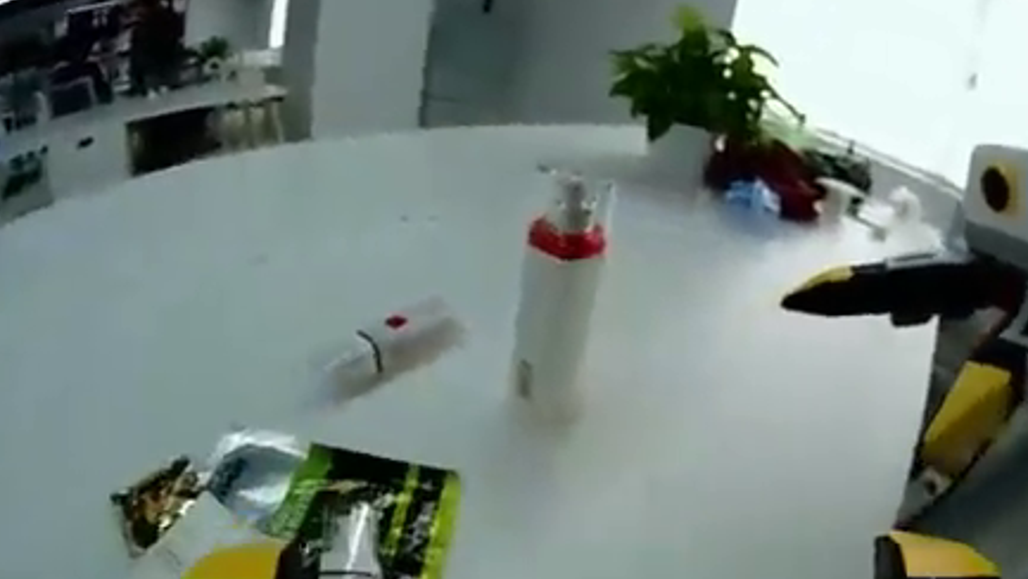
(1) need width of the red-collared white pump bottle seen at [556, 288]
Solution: Around 4.3 cm
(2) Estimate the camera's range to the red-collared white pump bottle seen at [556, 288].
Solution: Around 28.0 cm
